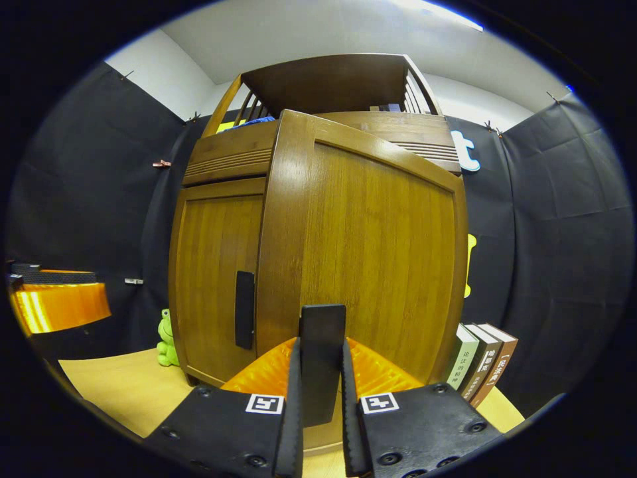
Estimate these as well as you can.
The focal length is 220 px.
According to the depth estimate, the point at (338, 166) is 17 centimeters from the camera.
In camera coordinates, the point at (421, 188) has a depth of 22 centimeters.
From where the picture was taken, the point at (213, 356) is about 35 centimeters away.
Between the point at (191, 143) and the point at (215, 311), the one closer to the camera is the point at (215, 311).
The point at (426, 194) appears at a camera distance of 22 centimeters.
